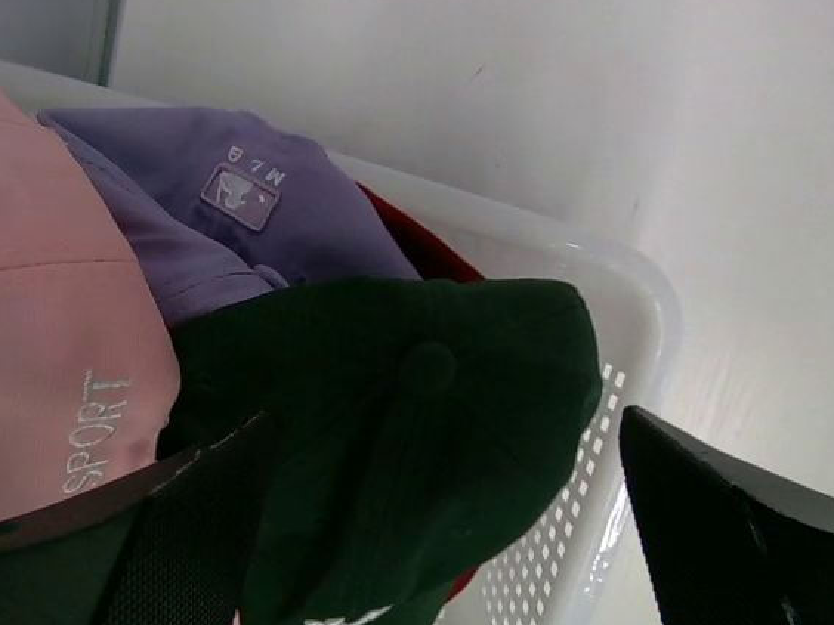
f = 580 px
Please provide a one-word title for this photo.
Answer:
Caps
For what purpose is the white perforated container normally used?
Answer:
Holding or storing items
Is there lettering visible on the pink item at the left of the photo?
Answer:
Yes, there is.
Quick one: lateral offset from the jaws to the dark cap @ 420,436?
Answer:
Left: 0.7 centimeters.
